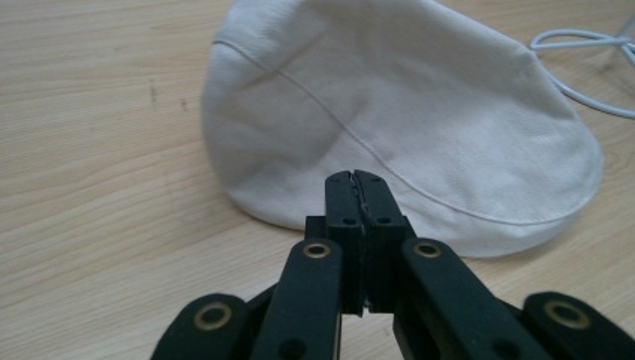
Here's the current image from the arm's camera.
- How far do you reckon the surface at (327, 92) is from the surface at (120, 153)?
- about 14.7 cm
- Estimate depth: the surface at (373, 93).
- about 16.5 cm
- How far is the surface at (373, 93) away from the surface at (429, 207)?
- about 6.8 cm
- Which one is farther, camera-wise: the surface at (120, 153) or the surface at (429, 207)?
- the surface at (120, 153)
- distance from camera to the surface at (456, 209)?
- about 17.3 cm
